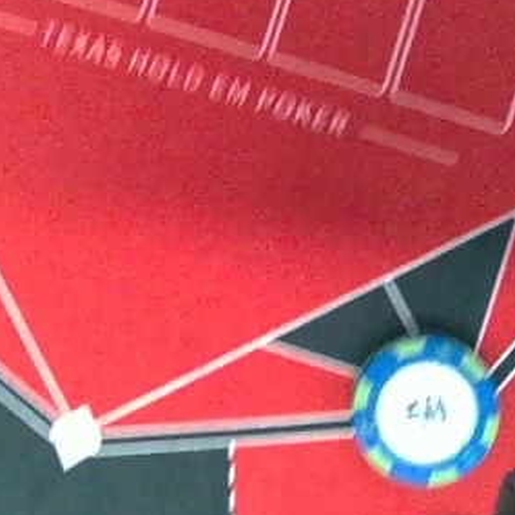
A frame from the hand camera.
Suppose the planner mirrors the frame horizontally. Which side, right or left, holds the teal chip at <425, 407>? left
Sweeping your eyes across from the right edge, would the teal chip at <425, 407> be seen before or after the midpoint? before
